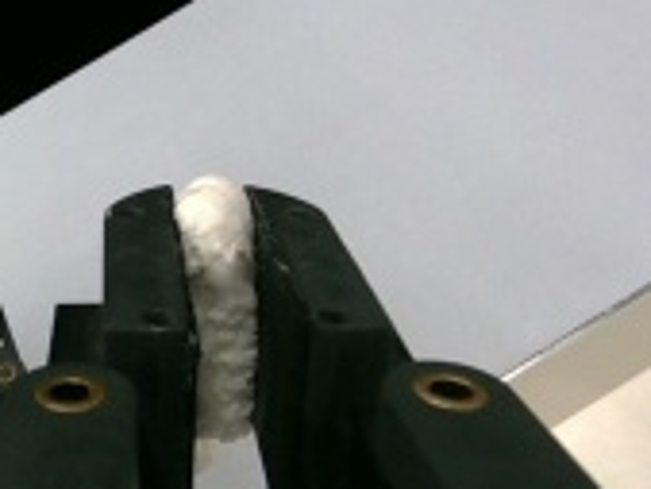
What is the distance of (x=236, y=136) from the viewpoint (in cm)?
36.7

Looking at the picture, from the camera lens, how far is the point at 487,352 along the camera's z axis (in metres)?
0.250

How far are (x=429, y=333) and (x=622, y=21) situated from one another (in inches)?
6.00

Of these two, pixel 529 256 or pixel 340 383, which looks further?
pixel 529 256

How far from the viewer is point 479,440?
0.066 metres

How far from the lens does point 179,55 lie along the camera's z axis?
1.446ft

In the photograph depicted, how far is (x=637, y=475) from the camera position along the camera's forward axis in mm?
211

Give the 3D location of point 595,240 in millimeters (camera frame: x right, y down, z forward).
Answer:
(76, -2, 266)

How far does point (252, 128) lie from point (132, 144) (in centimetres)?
6.5

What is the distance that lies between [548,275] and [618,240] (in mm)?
21

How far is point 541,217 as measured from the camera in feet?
0.916

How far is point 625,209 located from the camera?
0.891 ft

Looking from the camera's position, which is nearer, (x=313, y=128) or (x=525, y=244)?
(x=525, y=244)

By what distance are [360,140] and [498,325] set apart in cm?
10.9

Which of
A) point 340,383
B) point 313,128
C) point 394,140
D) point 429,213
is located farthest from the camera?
point 313,128

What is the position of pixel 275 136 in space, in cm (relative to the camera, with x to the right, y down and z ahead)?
(-2.2, -4.6, 35.7)

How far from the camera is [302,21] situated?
1.379 feet

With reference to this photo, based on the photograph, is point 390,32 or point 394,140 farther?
point 390,32

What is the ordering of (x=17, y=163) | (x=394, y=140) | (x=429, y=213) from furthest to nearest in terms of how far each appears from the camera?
(x=17, y=163), (x=394, y=140), (x=429, y=213)

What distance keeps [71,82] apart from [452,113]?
0.239 m

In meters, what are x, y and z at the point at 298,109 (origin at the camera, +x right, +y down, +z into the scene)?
(-0.012, -0.058, 0.366)

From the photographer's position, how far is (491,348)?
0.250m

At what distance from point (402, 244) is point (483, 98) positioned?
0.075 meters
